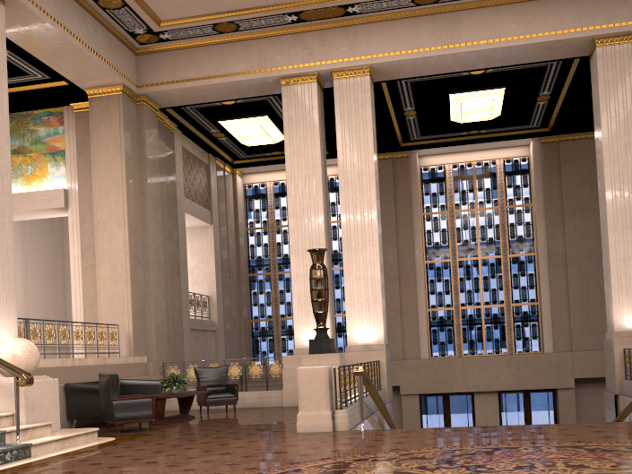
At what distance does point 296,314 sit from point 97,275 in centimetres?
394

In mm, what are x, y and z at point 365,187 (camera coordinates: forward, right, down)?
(15202, 929, -914)

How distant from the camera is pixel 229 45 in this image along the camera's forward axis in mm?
15910

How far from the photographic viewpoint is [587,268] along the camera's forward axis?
2072 centimetres

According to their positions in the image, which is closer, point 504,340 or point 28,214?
point 28,214

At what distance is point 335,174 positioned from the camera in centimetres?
2291

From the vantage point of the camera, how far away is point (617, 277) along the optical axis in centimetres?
1416

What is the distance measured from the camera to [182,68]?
16.0m

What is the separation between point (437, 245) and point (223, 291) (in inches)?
238

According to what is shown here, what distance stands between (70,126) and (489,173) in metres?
11.3

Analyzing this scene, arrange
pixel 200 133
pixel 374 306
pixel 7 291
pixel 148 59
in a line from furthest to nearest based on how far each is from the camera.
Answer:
1. pixel 200 133
2. pixel 148 59
3. pixel 374 306
4. pixel 7 291

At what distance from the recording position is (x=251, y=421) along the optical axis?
1153 cm

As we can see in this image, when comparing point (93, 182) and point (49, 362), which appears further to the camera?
point (93, 182)

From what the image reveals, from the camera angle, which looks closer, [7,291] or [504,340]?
[7,291]

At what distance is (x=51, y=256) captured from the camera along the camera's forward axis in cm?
2342

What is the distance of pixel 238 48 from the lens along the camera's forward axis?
1586 centimetres

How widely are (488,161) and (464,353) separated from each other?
530 centimetres

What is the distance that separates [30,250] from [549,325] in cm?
1444

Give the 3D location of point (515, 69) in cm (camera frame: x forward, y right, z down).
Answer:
(1662, 401, -334)

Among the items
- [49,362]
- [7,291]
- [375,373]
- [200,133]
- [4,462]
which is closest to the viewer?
[4,462]

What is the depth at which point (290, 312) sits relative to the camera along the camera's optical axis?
2264 centimetres

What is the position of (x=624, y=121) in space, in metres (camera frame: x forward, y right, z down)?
(14.53, 5.46, -2.02)

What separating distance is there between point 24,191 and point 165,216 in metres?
2.94
